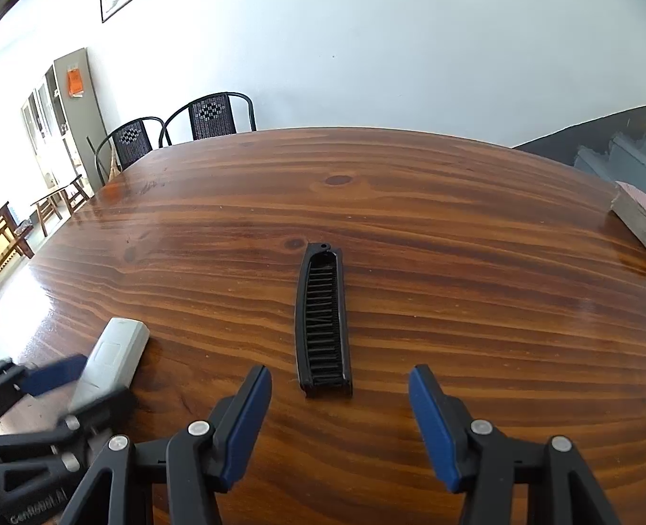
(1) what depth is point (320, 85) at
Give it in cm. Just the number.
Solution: 145.4
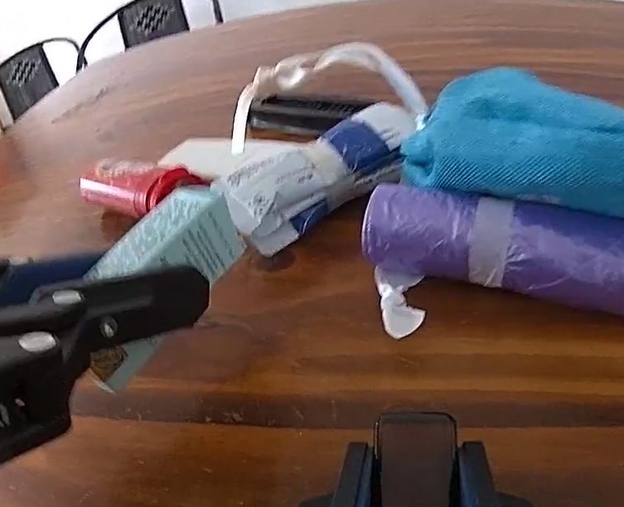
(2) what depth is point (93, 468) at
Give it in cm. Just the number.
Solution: 15.9
